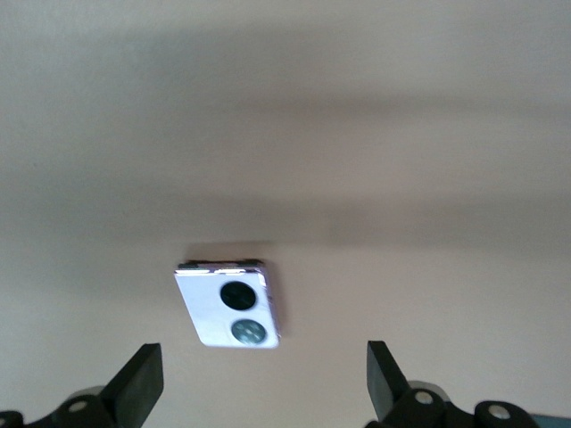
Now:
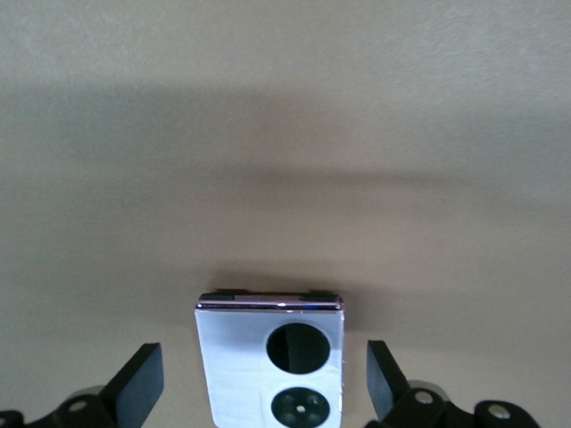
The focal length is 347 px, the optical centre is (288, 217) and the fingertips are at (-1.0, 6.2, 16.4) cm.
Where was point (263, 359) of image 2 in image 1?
[220, 303]
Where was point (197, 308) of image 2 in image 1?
[175, 272]
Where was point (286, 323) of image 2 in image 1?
[229, 280]
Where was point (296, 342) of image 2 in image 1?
[237, 292]
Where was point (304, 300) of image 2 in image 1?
[239, 266]
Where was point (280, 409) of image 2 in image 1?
[237, 332]
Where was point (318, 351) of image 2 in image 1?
[250, 296]
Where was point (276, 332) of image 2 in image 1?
[224, 286]
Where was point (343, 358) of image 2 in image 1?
[270, 301]
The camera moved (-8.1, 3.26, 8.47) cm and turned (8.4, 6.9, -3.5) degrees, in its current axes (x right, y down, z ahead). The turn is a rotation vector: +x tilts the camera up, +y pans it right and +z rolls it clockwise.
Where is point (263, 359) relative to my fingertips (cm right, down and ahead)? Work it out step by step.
In image 1: (220, 303)
Lens distortion: small
Without the rotation = (220, 303) rotated by (-8.4, -6.9, 3.5) degrees = (163, 357)
Disparity in x = 163 - 263 = -100 px
Pixels from centre = 163 - 288 = -125 px
Depth = (focal length * move right - pixels from centre * move ahead) / disparity = (347 * (-8.1) - (-125) * 8.47) / (-100) = (-2810.7 - (-1058.75)) / (-100) = -1751.95 / (-100) = 17.5 cm
Right of the camera = (x - centre x) * depth / focal length = (263 - 288) * 17.5 / 347 = -1.3 cm
Down from the camera = (y - centre y) * depth / focal length = (359 - 217) * 17.5 / 347 = 7.2 cm
Offset = (right, down, depth) - fingertips = (-1.3, 7.2, 17.5) - (-1.0, 6.2, 16.4) = (-0.3, 1.0, 1.1) cm
Between the fingers? maybe
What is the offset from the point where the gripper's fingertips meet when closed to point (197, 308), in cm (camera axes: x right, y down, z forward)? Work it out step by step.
In image 1: (175, 272)
Lens distortion: small
Without the rotation = (175, 272) rotated by (-8.4, -6.9, 3.5) degrees = (117, 321)
Disparity in x = 117 - 197 = -80 px
Pixels from centre = 117 - 288 = -171 px
Depth = (focal length * move right - pixels from centre * move ahead) / disparity = (347 * (-8.1) - (-171) * 8.47) / (-80) = (-2810.7 - (-1448.37)) / (-80) = -1362.33 / (-80) = 17.0 cm
Right of the camera = (x - centre x) * depth / focal length = (197 - 288) * 17.0 / 347 = -4.5 cm
Down from the camera = (y - centre y) * depth / focal length = (308 - 217) * 17.0 / 347 = 4.5 cm
Offset = (right, down, depth) - fingertips = (-4.5, 4.5, 17.0) - (-1.0, 6.2, 16.4) = (-3.5, -1.7, 0.6) cm
Between the fingers? maybe
